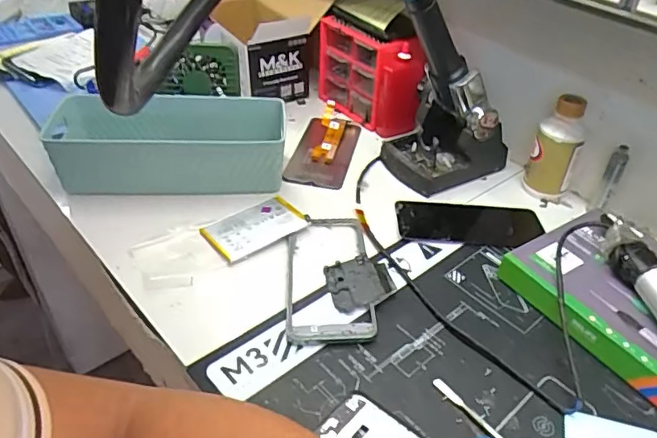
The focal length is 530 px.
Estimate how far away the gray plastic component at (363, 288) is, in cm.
49.3
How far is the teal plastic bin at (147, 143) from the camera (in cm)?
59.2
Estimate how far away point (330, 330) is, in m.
0.49
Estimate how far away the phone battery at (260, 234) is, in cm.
53.9
